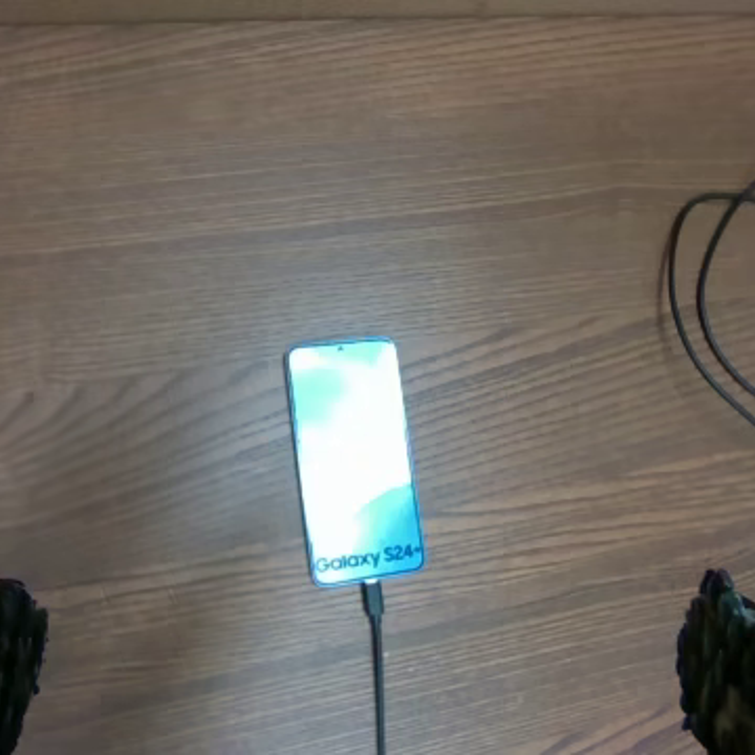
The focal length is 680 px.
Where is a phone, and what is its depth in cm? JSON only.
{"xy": [349, 407], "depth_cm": 45.9}
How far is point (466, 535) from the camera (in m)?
0.47
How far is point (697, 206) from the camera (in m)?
0.56
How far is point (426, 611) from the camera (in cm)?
45.4
